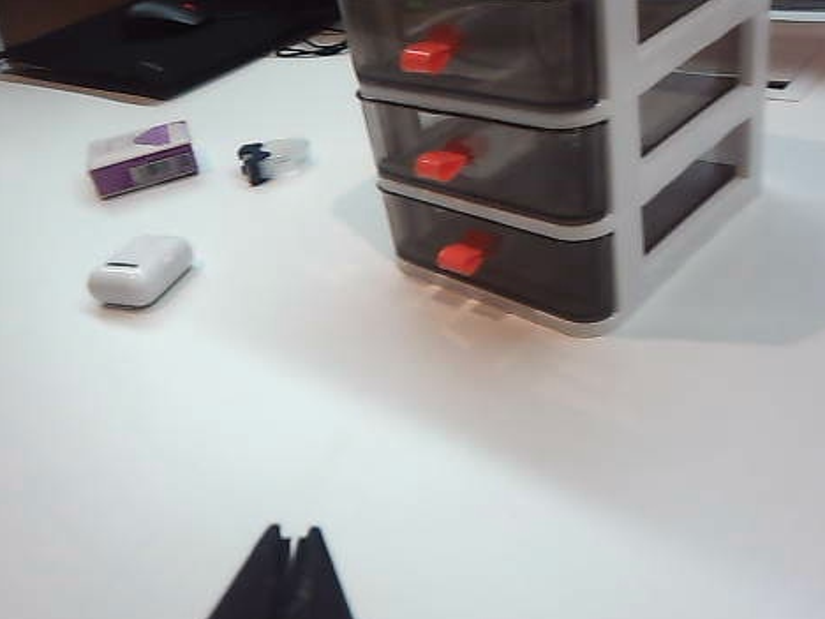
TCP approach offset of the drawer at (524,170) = 0.235 m.
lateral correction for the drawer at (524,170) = Right.
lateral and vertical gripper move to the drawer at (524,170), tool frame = Right by 0.067 m and down by 0.063 m.
